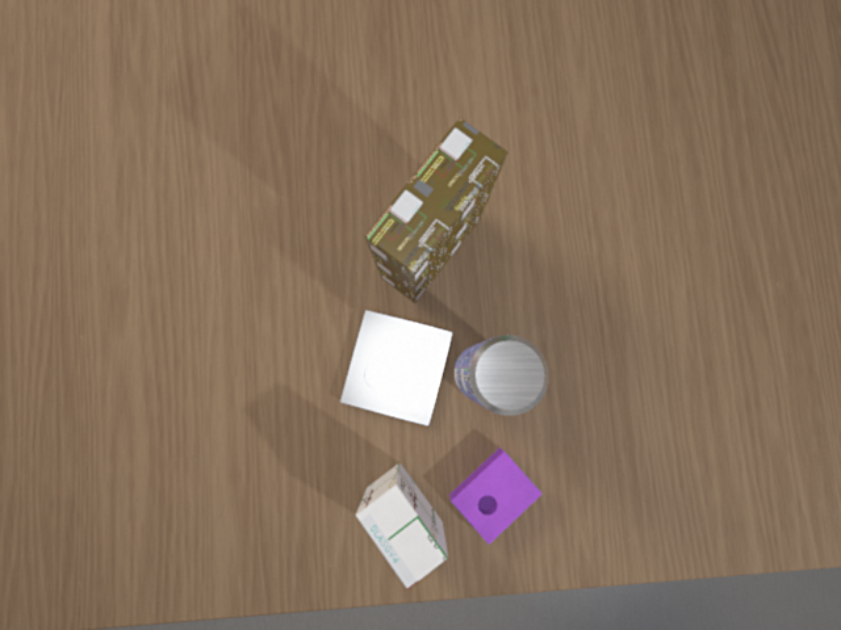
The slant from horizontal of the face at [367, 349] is 0 deg.
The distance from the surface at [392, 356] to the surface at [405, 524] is 5.7 inches.
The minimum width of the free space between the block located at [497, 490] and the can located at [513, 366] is 1.7 inches.
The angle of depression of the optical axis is 84 deg.
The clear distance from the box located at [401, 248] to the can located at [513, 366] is 2.5 inches.
